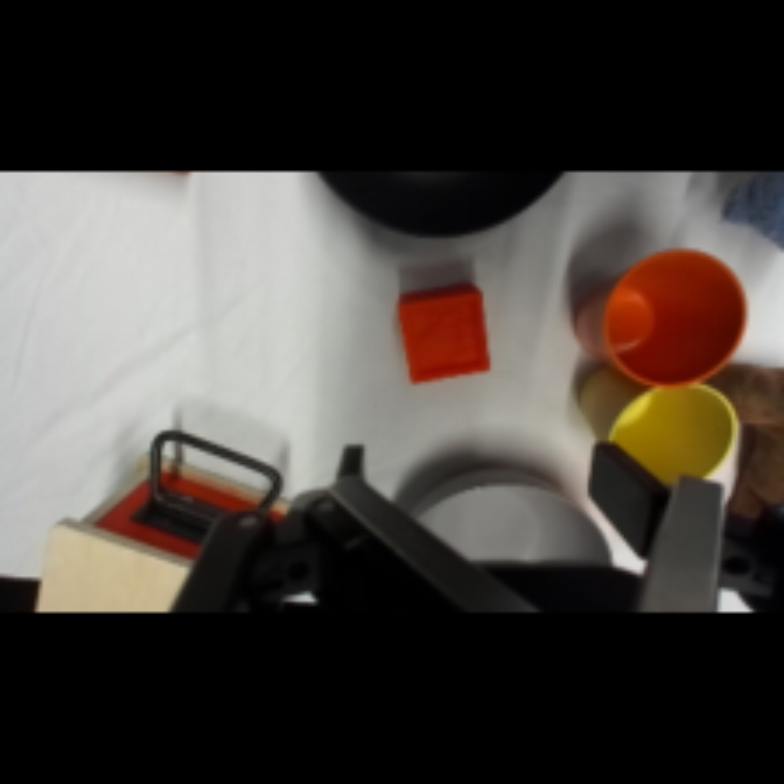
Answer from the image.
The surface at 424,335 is 4.9 centimetres above the work surface.
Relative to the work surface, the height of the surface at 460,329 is 4.9 centimetres.
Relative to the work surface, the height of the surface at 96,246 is 0.0 centimetres.
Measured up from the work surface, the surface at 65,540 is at 11.1 centimetres.
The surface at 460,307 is 5.0 centimetres above the work surface.
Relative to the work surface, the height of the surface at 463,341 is 4.9 centimetres.
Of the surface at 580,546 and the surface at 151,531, the surface at 151,531 is higher.
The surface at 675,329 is 3.4 centimetres above the work surface.
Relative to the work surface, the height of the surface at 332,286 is 0.0 centimetres.
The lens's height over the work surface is 33.6 centimetres.
